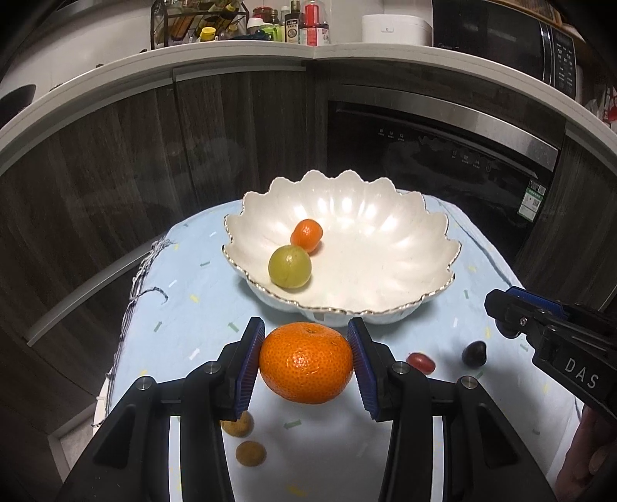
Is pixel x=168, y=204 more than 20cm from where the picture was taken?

yes

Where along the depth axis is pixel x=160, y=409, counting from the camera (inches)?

2.2in, roughly.

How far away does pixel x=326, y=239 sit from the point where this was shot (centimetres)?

I'd say 33.8cm.

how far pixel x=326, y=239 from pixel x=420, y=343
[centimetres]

They're about 19.1cm apart.

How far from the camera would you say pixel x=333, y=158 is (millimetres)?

About 648mm from the camera.

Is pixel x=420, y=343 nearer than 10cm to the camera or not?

no

